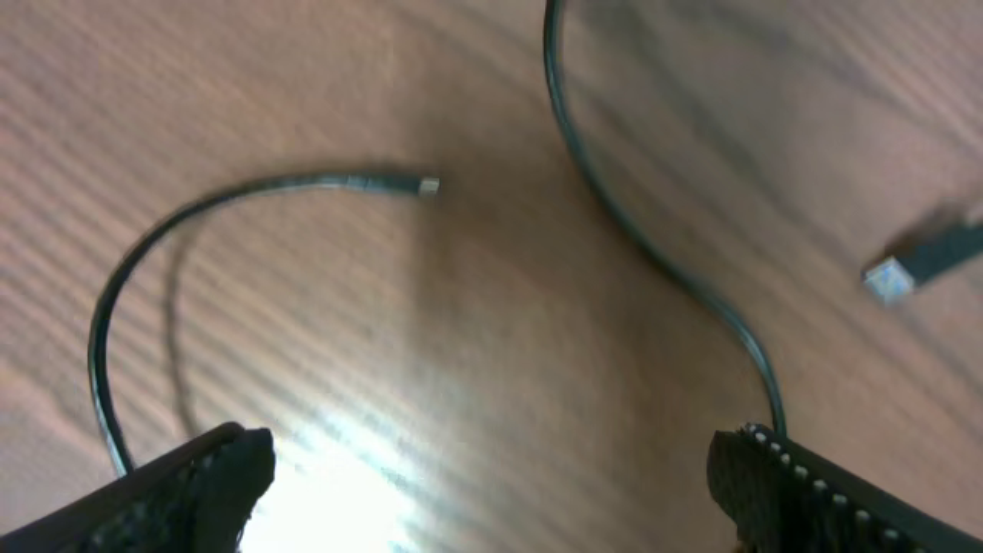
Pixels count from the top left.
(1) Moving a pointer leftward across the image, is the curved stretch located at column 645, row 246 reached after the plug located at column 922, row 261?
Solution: yes
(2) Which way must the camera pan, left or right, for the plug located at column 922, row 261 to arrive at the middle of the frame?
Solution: right
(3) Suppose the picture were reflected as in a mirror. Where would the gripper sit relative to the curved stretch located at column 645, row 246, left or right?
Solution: right
